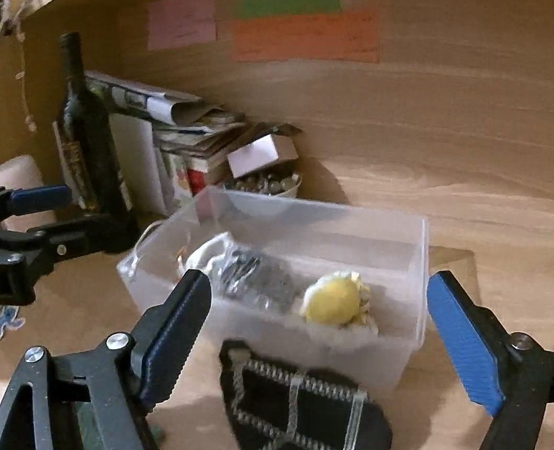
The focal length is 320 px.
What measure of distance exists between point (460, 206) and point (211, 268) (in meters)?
0.329

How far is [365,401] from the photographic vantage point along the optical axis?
0.183 metres

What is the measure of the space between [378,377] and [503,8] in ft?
1.311

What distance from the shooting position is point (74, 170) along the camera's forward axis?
1.104 feet

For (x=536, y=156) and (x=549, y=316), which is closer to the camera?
(x=549, y=316)

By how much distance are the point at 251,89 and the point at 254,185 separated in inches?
5.63

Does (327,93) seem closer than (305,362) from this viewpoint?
No

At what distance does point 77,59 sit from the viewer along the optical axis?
28.9 cm

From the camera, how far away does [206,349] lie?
10.93 inches

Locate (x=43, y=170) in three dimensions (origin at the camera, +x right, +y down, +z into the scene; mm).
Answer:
(-364, -71, 397)

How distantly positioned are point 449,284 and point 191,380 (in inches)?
9.18

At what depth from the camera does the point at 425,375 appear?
0.226m

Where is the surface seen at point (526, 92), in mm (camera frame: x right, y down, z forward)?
(292, -153, 272)

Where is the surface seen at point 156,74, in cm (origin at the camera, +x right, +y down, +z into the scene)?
(-21.5, -24.9, 48.5)

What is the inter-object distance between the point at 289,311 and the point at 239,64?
33.8cm

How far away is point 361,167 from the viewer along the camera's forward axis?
1.393 feet

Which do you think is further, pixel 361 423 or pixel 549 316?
pixel 549 316

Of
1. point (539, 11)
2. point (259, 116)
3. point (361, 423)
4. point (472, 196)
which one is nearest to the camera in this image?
point (361, 423)

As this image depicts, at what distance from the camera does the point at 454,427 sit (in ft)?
0.593

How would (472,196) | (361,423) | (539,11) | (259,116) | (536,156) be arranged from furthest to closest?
(259,116) → (472,196) → (536,156) → (539,11) → (361,423)

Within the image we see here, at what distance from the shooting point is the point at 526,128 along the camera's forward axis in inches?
11.60

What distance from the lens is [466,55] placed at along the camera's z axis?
11.29 inches

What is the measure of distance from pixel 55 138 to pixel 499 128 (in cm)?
62.9
